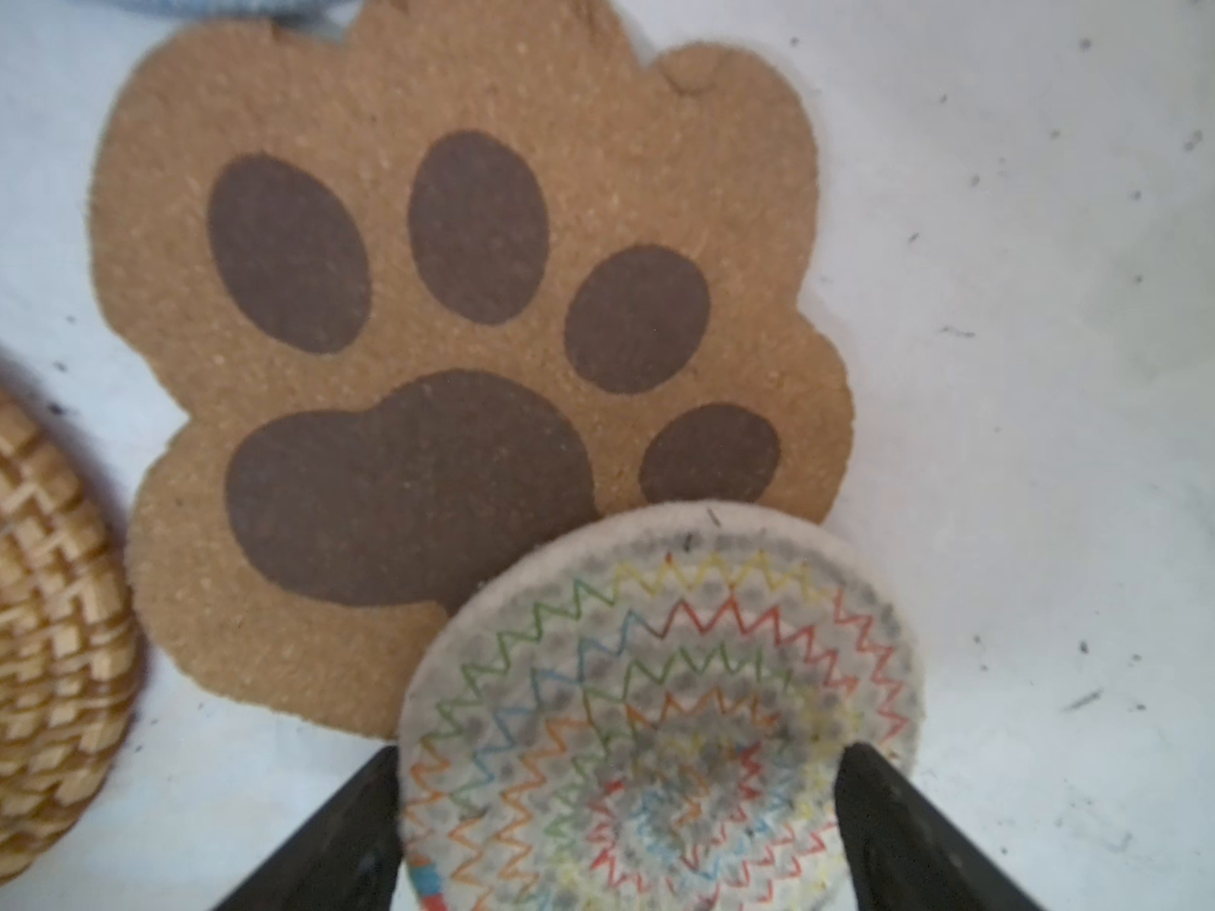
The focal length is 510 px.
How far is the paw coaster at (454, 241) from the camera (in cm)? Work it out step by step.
Physical size ≈ 9.9 cm
Edge pixels: (174, 396), (797, 309)
Size in the image = √((797 - 174)² + (396 - 309)²) = 629 px
Distance from the camera = focal length · physical size / size in the image = 510 · 9.9 / 629 = 8.0 cm
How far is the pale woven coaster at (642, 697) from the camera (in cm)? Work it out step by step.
Physical size ≈ 9.2 cm
Edge pixels: (404, 707), (921, 704)
Size in the image = √((921 - 404)² + (707 - 704)²) = 517 px
Distance from the camera = focal length · physical size / size in the image = 510 · 9.2 / 517 = 9.1 cm
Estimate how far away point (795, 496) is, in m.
0.094
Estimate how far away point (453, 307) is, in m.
0.078
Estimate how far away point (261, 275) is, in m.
0.073
